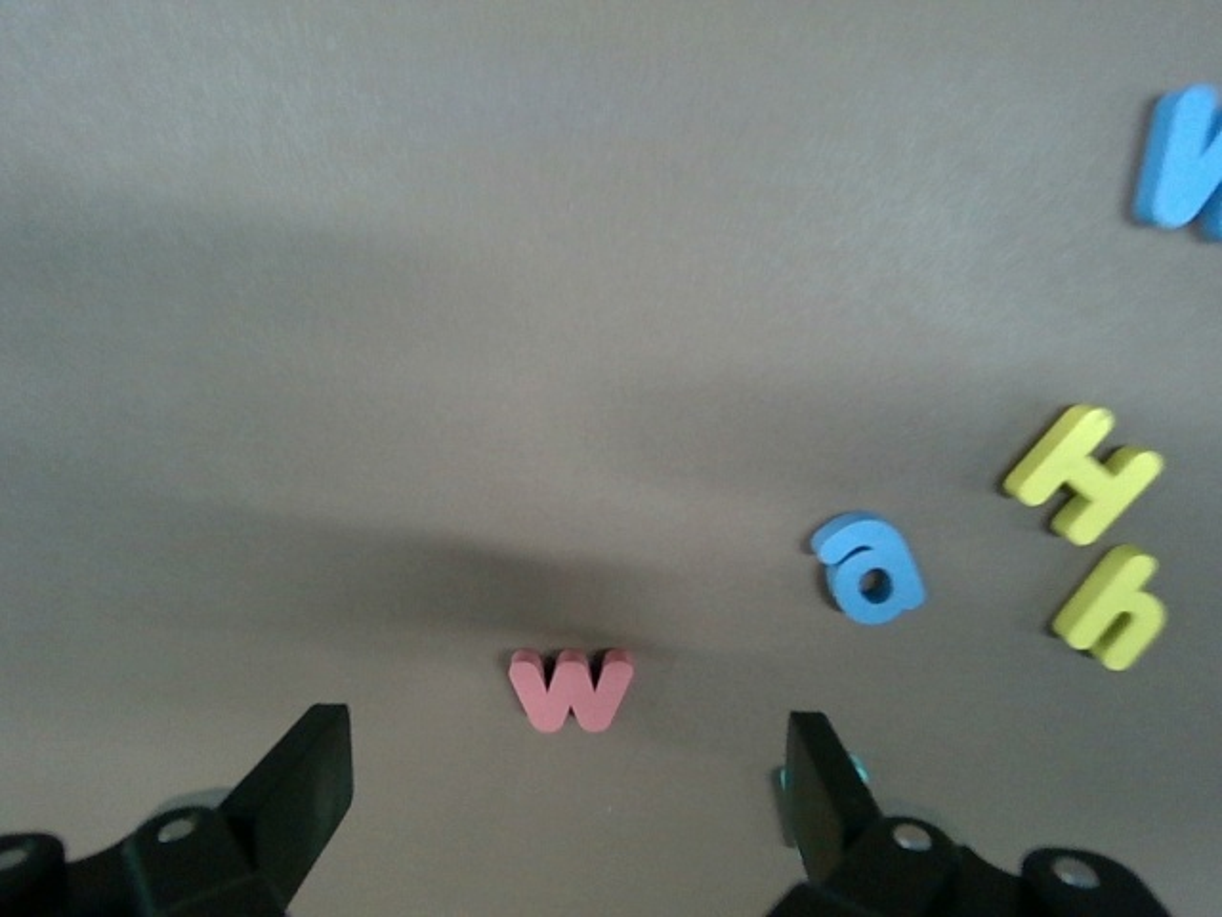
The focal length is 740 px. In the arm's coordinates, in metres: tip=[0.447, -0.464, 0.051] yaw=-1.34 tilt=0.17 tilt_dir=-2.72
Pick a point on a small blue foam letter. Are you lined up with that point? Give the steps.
Small blue foam letter: at (875, 583)
Spot straight below the gripper: (575, 626)
Offset right in the picture ≈ 0.090 m
Offset up in the picture ≈ 0.011 m
Picture right, in the arm's axes = (cos(yaw), sin(yaw)) = (cos(-1.34), sin(-1.34)) = (0.229, -0.973)
Picture up, in the arm's axes = (-sin(yaw), cos(yaw)) = (0.973, 0.229)
Move = offset right × picture right + offset up × picture up = 0.090 × (0.229, -0.973) + 0.011 × (0.973, 0.229) = (0.031, -0.085) m
Goal = tip + move = (0.447, -0.464) + (0.031, -0.085) = (0.478, -0.549) m
Length of the move = √(0.031² + (-0.085)²) = 0.090 m
Lined up (within 0.02 m)? 0.090 ≥ 0.02, so no
